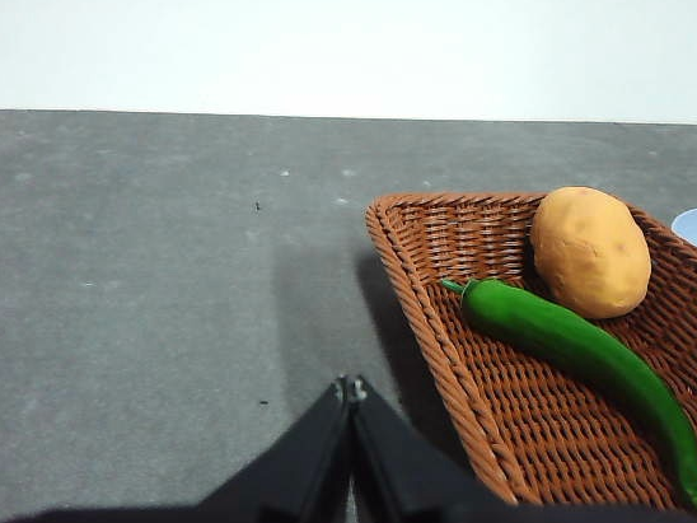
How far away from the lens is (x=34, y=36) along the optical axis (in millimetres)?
655

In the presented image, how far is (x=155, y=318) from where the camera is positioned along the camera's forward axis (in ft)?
1.171

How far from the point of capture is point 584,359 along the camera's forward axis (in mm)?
299

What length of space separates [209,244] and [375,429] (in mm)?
362

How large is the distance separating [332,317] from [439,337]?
0.130 m

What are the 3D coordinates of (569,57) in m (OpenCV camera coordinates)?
(0.289, -0.266, 0.767)

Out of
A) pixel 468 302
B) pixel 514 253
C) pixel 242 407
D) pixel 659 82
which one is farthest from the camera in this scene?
pixel 659 82

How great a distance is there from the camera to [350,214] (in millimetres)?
509

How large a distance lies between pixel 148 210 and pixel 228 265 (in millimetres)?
113

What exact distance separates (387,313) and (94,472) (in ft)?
0.639

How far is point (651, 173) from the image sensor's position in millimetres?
656

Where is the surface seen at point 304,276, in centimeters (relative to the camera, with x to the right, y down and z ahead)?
(-3.1, 1.1, 41.2)

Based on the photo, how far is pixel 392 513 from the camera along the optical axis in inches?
3.08

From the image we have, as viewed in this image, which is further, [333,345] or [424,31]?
[424,31]

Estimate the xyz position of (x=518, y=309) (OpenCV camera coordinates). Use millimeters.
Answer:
(95, 27, 322)

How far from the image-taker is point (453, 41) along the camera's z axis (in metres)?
0.733

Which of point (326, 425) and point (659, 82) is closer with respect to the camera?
point (326, 425)

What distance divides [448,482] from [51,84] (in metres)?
0.739

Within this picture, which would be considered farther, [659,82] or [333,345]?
[659,82]

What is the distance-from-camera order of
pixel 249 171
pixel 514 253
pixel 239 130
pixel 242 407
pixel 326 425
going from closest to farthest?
pixel 326 425 < pixel 242 407 < pixel 514 253 < pixel 249 171 < pixel 239 130

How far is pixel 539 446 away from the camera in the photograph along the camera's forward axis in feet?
0.882

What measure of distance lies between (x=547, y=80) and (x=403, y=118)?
0.199m

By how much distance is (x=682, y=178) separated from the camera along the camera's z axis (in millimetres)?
646
